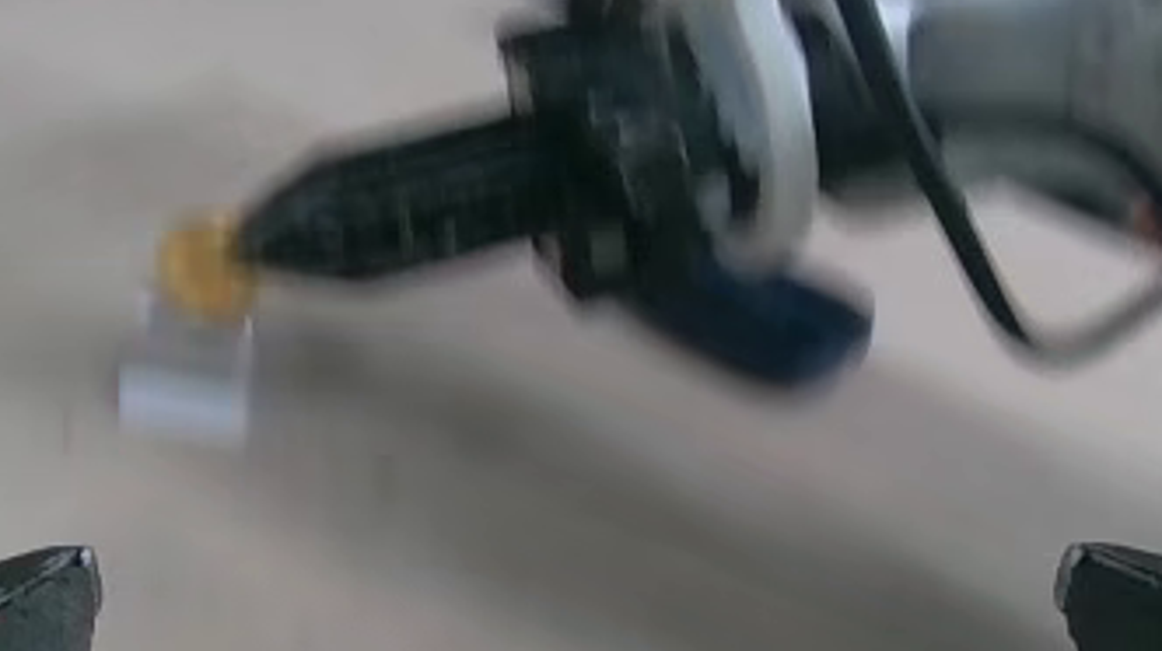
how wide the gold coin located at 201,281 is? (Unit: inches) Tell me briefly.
For the gold coin located at 201,281, the width is 0.8 inches.
